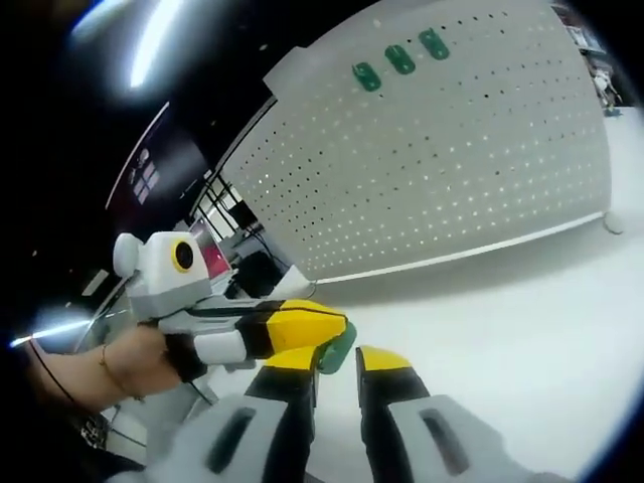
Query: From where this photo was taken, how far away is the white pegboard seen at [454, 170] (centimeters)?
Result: It's about 24.3 cm away.
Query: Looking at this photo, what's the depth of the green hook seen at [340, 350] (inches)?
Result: About 5.0 in from the camera.
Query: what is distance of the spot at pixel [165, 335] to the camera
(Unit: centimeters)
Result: Its depth is about 10.1 cm.
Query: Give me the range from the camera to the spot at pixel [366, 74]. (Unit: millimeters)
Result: About 206 mm.
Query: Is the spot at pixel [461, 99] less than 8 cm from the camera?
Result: no
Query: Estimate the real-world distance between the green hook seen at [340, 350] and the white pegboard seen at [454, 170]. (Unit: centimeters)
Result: I'd say 26.0 cm.
